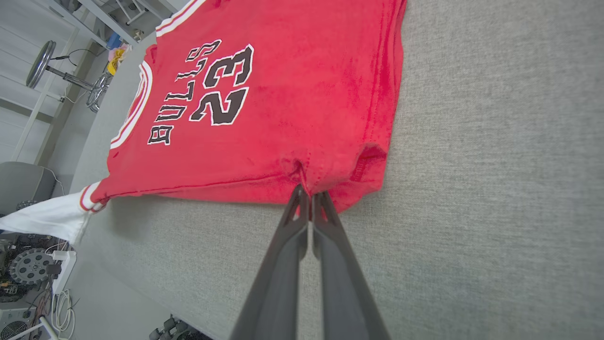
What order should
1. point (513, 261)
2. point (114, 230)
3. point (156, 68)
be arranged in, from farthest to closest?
point (156, 68) > point (114, 230) > point (513, 261)

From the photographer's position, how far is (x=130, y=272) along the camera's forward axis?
300 millimetres

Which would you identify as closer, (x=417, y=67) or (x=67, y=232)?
(x=417, y=67)

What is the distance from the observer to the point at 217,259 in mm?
216

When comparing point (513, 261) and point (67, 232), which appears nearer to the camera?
point (513, 261)

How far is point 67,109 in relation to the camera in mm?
2628

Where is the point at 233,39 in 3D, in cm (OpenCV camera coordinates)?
(-8.0, -15.2, 27.1)

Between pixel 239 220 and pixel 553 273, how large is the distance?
0.205 meters

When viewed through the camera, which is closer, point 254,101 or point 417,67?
point 417,67

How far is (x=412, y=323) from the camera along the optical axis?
130 millimetres

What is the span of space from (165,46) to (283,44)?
0.914 feet

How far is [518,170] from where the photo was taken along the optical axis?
0.386ft

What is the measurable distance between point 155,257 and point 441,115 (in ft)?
1.064

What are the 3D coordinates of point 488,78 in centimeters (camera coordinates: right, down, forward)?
(11.2, -5.4, 13.4)

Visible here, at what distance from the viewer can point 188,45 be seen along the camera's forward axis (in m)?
0.331

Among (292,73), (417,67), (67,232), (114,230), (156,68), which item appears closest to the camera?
(417,67)

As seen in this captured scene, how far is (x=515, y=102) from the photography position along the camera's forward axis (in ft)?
0.409

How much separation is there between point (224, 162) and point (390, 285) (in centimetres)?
16.2

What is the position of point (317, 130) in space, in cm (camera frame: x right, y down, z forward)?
(1.2, -2.8, 17.0)

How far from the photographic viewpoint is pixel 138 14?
216.6 cm

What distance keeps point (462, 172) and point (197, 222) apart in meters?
0.232

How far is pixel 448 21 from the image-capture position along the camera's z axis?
15.5 cm

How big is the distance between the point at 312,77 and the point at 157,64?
328 millimetres
